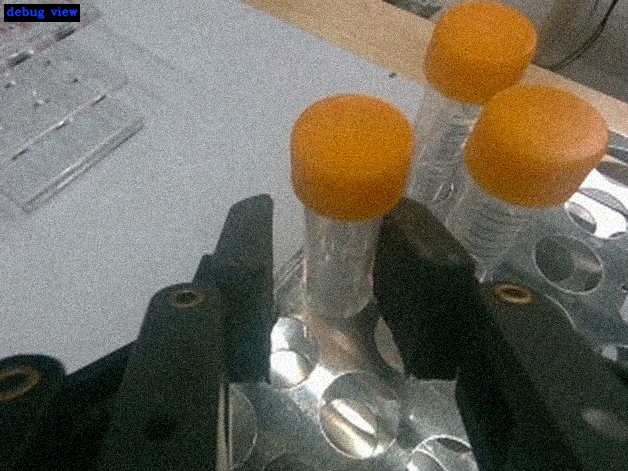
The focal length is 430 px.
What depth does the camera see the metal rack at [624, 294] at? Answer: Approx. 12.0 centimetres.
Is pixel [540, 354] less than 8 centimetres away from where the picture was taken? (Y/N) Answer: Y.
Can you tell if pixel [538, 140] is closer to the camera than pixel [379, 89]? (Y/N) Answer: Y.
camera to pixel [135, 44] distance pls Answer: Approx. 28.6 centimetres.
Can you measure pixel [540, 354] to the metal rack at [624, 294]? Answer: Approx. 8.3 centimetres.
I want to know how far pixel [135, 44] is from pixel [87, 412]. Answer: Approx. 28.9 centimetres.
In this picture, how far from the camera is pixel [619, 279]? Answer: Approx. 12.2 centimetres.
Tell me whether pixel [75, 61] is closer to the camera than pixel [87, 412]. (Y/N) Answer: N.
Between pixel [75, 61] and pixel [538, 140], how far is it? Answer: Approx. 24.0 centimetres.
